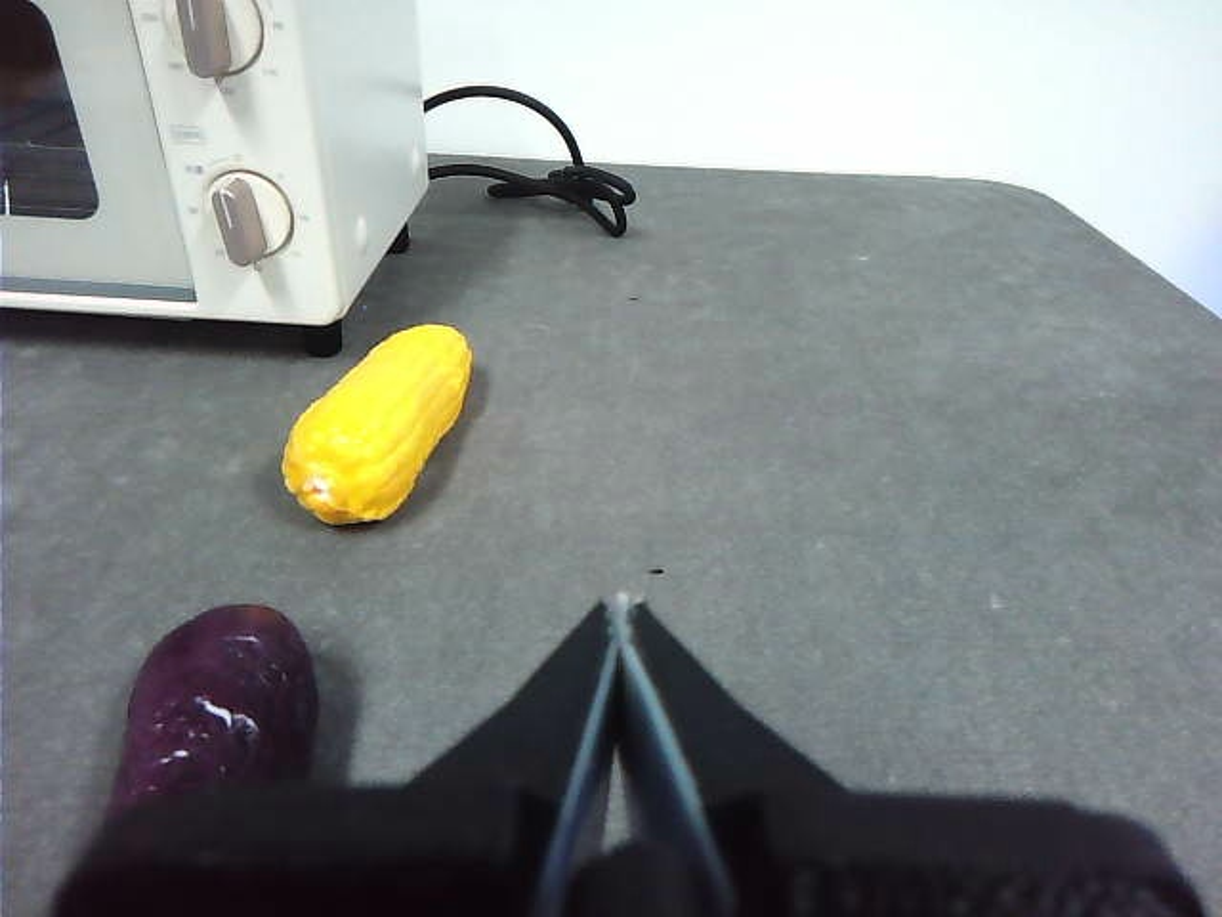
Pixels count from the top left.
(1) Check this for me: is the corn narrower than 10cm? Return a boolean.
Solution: True
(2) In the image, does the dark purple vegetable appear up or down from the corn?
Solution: Down.
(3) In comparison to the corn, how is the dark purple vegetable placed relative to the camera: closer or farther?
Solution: Closer.
